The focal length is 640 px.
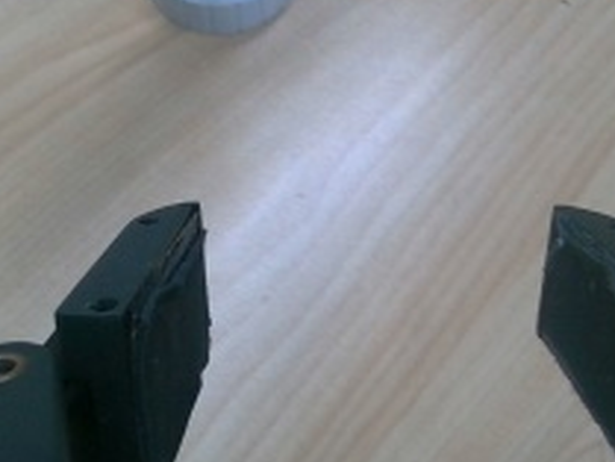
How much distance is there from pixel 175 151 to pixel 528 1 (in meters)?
0.159

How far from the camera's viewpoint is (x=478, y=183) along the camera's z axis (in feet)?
0.761

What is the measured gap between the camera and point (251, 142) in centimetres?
23.4

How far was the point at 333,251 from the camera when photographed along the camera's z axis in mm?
219

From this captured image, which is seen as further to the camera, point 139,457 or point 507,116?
point 507,116

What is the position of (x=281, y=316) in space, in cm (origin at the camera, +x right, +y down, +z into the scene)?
(-0.8, 2.8, 21.0)

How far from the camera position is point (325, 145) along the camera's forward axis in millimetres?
235

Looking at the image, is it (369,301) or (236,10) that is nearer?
(369,301)

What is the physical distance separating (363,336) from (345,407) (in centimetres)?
2.4

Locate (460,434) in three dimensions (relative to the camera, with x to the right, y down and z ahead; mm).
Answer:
(49, 64, 197)

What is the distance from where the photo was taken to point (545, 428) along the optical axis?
19.9 centimetres

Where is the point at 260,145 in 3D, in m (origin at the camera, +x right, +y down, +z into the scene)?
(-0.017, -0.031, 0.234)

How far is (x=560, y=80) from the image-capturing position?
9.90 inches

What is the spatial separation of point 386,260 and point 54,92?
0.135 meters

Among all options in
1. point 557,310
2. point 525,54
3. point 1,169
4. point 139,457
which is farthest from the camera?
point 525,54

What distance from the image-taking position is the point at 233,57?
24.8 centimetres

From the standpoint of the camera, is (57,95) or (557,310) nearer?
(557,310)

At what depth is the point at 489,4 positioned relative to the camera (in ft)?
0.868

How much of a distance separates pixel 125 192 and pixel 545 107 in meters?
0.161

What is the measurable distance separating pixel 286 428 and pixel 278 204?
0.076 meters

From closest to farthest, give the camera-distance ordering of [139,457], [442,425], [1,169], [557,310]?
[139,457], [557,310], [442,425], [1,169]

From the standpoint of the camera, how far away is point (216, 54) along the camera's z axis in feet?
0.816

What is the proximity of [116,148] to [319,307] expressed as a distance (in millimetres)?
92
